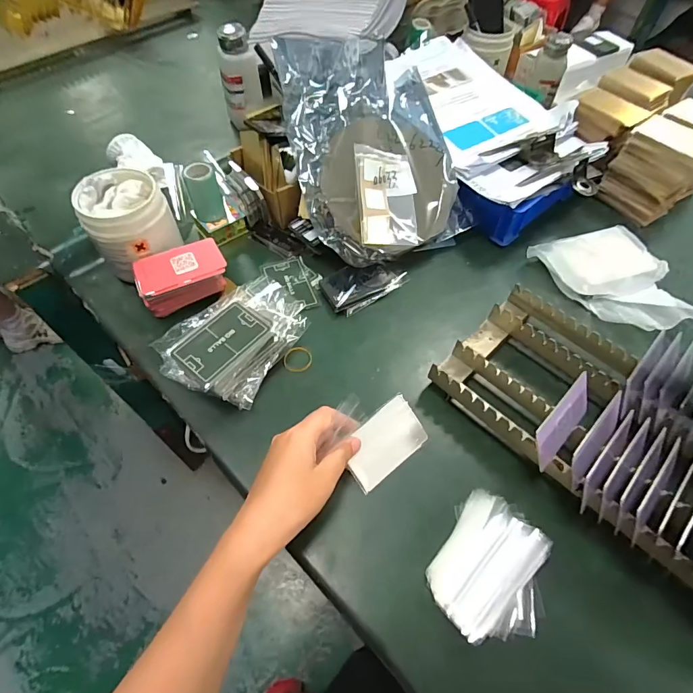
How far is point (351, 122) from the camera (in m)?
0.47
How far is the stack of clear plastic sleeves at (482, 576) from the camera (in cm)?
34.2
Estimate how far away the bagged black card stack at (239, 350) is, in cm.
43.5
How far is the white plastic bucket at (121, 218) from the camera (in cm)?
48.3
